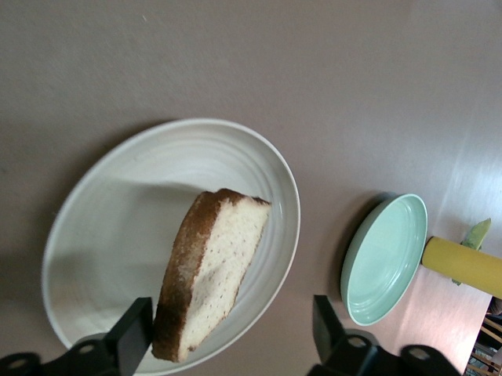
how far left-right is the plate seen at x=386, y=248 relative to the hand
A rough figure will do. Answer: right 0.21 meters
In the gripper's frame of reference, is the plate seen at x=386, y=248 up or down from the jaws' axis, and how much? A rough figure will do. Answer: down 0.05 meters
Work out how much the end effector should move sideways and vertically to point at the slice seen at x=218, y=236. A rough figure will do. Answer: left 0.01 meters / up 0.04 meters
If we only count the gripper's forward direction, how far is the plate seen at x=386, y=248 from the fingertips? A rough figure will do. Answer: roughly 0.29 meters
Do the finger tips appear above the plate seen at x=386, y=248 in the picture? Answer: no
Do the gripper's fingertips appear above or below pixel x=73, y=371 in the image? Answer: above
